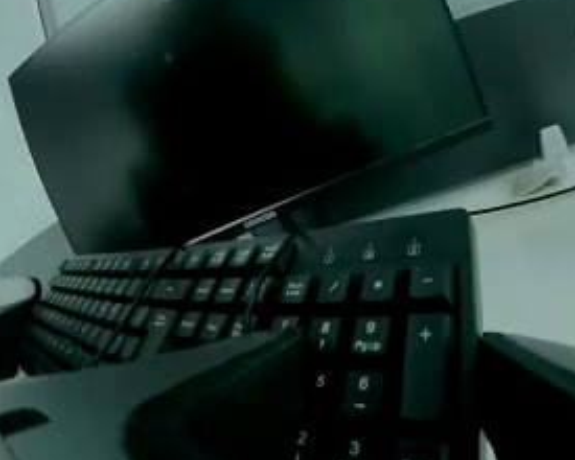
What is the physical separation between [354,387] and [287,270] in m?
0.050

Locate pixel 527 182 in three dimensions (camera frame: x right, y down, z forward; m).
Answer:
(0.317, -0.054, 0.338)

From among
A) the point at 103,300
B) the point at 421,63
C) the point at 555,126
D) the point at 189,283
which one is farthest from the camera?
the point at 555,126

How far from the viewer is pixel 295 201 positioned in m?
0.386

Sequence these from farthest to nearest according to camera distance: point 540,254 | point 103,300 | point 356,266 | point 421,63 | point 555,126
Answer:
point 555,126 > point 421,63 > point 540,254 > point 103,300 > point 356,266

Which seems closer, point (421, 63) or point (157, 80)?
point (421, 63)

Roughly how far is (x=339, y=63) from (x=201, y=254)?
0.279 meters

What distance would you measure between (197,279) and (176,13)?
0.353m

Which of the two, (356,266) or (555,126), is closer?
(356,266)

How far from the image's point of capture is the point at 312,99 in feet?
1.123

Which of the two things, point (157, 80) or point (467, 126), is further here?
point (157, 80)

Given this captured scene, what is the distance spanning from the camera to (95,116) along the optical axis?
40.2 centimetres

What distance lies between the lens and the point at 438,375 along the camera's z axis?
81 mm

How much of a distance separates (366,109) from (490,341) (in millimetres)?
311

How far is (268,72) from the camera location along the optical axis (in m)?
0.342

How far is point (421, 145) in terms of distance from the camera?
13.16 inches

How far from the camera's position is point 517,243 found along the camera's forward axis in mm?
272

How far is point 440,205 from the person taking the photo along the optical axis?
1.406ft

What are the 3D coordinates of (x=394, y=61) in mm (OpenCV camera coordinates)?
(113, -190, 309)

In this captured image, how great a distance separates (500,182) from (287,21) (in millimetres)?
369

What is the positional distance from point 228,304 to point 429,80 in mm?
322

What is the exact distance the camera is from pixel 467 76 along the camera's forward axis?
0.968 ft

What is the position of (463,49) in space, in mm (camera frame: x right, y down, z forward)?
(195, -210, 287)
